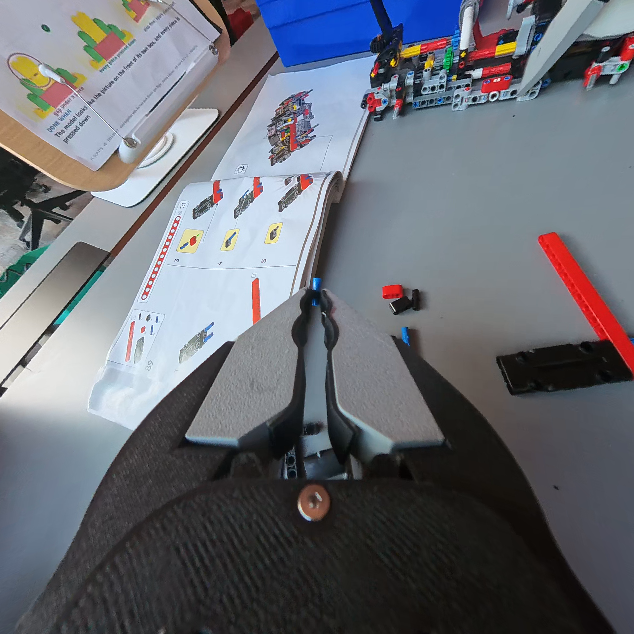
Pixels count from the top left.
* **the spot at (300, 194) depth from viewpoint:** 247 mm
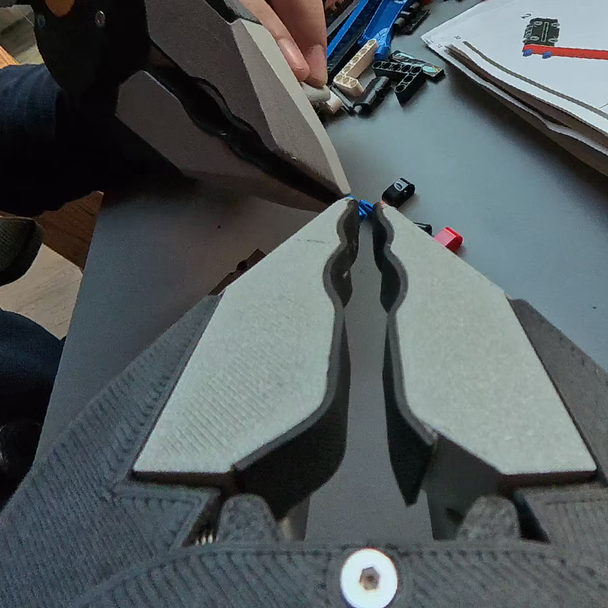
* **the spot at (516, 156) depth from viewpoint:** 203 mm
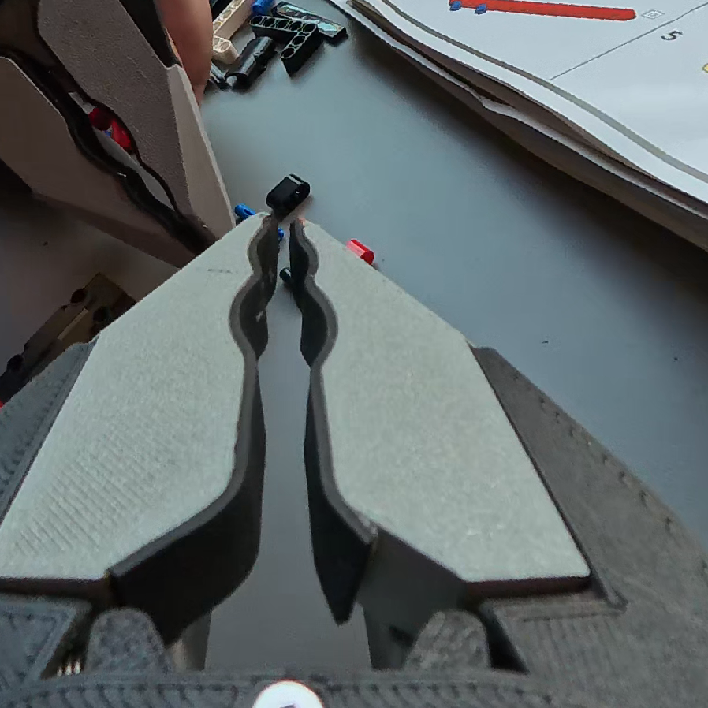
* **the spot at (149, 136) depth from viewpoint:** 174 mm
